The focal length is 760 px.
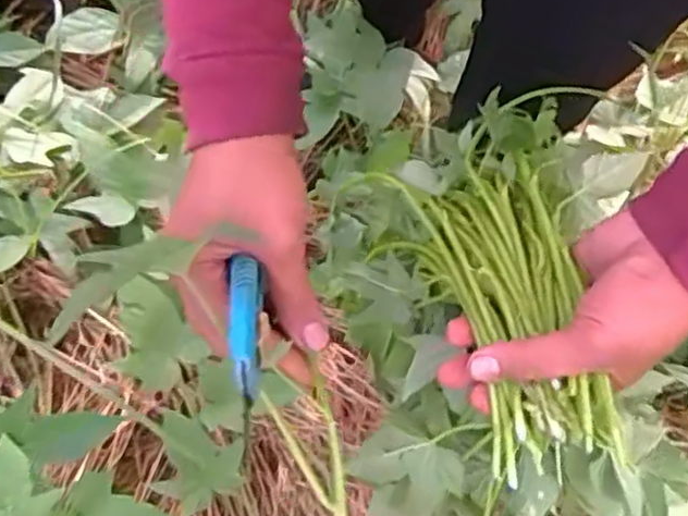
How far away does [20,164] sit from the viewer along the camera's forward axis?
2.568 feet

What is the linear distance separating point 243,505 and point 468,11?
0.702 m

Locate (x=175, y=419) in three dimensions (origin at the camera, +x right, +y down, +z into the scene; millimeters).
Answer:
(-153, 148, 706)

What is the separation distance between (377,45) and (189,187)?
60.9 centimetres

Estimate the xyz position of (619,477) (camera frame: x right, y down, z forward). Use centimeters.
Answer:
(15.4, 12.2, 41.7)

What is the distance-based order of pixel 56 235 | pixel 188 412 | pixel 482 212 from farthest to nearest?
pixel 56 235
pixel 188 412
pixel 482 212

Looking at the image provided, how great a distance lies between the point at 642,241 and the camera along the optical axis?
0.372m

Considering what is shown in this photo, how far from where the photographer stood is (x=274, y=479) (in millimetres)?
735

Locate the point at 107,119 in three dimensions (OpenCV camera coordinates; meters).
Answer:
(-0.257, -0.151, 0.844)

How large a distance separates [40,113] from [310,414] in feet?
1.387

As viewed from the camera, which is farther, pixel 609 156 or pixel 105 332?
pixel 105 332

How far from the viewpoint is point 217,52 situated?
0.364 m

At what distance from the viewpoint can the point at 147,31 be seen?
0.898 metres

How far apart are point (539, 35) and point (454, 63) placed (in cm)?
44.1

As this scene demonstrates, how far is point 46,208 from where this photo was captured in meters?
0.766

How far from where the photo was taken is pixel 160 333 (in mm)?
723

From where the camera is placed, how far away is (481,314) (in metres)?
0.419

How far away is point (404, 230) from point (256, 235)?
176 mm

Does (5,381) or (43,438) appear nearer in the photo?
(43,438)

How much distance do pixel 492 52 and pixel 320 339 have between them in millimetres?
342

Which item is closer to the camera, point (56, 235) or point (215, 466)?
point (215, 466)

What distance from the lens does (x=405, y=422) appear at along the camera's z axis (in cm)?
44.4

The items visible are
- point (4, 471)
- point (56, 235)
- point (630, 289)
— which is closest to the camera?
point (630, 289)
